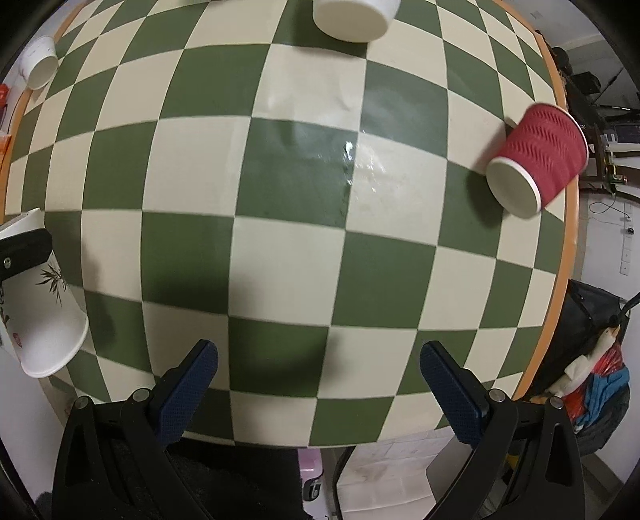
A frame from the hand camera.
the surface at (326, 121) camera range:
16.3 cm.
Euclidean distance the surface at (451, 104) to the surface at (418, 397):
30.5 cm.
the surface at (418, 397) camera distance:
23.2 cm.
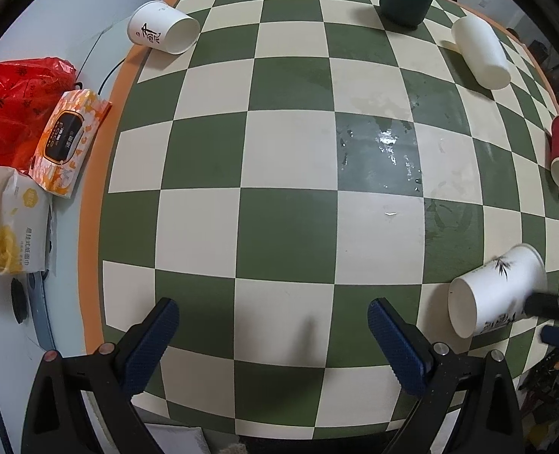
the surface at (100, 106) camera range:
20.5 cm.
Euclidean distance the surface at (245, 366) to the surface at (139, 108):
31.0 cm.
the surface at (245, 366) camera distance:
18.4 cm.
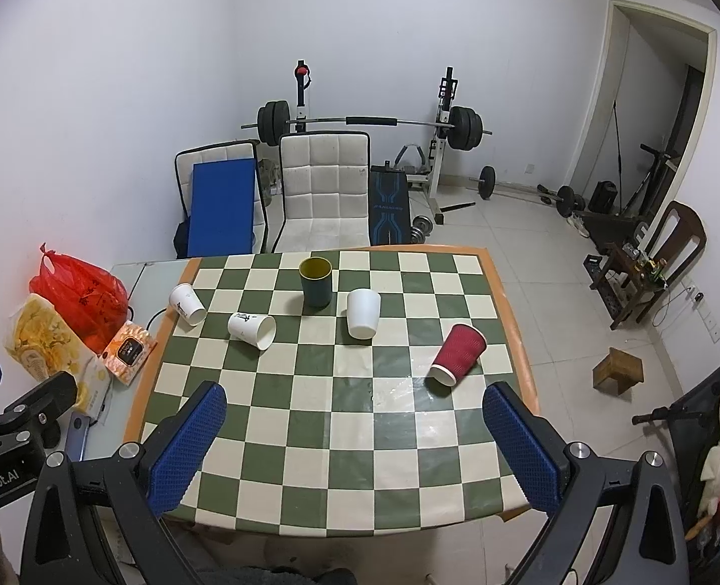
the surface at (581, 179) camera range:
250.1 cm.
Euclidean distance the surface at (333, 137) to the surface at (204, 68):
96.5 cm.
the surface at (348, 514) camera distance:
44.3 cm.
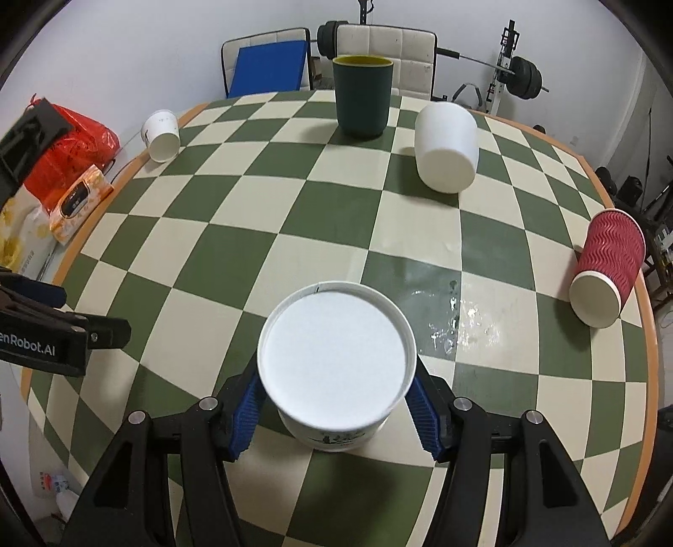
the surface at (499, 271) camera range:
20.1 cm.
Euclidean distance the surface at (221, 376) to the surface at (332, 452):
9.6 cm.
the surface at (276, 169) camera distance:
27.8 cm.
